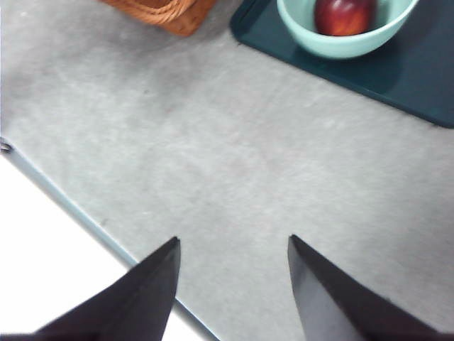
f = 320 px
Question: Do I correct left or right to get aligned with the wicker basket @ (180,17)?
Answer: left

Question: Depth estimate for the wicker basket @ (180,17), please. (in mm) Just the number.
Answer: 348

Question: Exercise: find the lateral displacement from the fingertips to the dark tray @ (407,74). (in mm)
Answer: right 159

